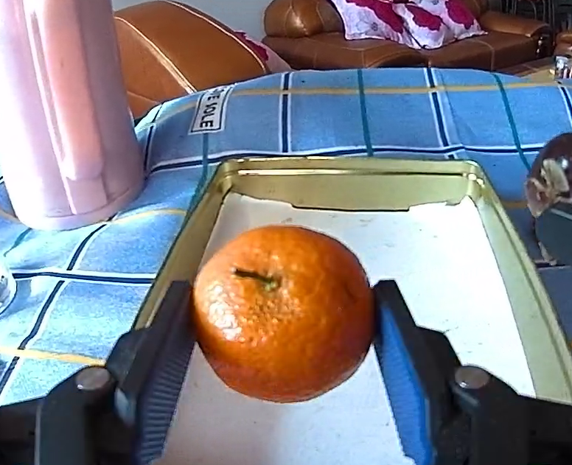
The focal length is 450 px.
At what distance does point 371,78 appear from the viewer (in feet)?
1.482

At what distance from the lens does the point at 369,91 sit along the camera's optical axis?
17.50 inches

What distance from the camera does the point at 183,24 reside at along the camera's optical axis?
1.243 meters

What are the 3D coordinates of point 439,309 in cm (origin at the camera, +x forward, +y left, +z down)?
(25.8, -9.2, 4.8)

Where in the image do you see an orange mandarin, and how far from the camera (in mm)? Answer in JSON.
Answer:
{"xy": [283, 312], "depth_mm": 100}

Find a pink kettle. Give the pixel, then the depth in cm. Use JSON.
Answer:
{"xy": [53, 94], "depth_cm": 25.9}

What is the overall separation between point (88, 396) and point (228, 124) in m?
0.381

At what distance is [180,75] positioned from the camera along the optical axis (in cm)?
115.6

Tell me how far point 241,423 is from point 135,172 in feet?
0.900

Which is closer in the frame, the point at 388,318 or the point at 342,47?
the point at 388,318

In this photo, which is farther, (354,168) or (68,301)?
(354,168)

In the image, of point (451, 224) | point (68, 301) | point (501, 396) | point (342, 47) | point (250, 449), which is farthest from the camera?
point (342, 47)

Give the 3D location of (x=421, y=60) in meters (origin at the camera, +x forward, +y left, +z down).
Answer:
(2.185, -0.727, -0.898)

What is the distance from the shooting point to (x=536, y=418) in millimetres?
72

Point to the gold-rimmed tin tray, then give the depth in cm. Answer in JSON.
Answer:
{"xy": [514, 264], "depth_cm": 24.0}

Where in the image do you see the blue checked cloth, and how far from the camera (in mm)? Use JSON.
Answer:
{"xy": [370, 116], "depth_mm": 429}

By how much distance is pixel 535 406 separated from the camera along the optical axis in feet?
0.244

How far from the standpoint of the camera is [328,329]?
0.327 ft

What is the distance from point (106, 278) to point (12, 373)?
3.95 inches

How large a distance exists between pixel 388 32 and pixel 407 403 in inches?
98.51

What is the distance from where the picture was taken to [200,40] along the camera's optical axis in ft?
4.001
